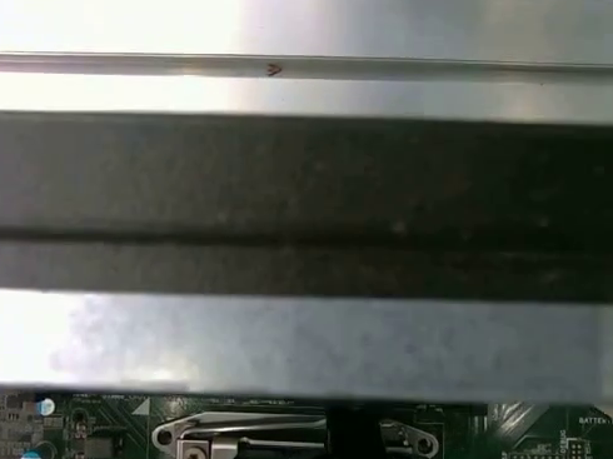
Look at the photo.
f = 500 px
### Kindly provide the distance between the cover at (205, 452) and the green board at (587, 452). Report lengths in cm. Roughly is fine. Don't use digits.
fourteen centimetres

### Please tell me the depth of the green board at (587, 452) as seen from the camera. Report lengths in cm. Roughly is fine. Don't use digits.
seventeen centimetres

### Is pixel (93, 452) more distant from the camera than 10 centimetres? (yes/no)
yes

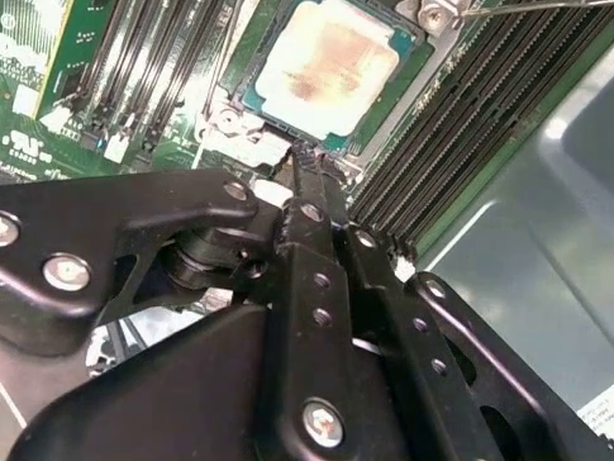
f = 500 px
### Kindly provide the distance between pixel (553, 127) and the chip at (331, 61). Report lengths in cm. Roughly is fine. Don't use digits.
ten centimetres

### Please tell me the depth of the chip at (331, 61) as seen from the camera. Report lengths in cm. Roughly is fine. Don't use digits.
eighteen centimetres

### Is pixel (131, 81) more distant from the camera than 10 centimetres? (yes/no)
yes

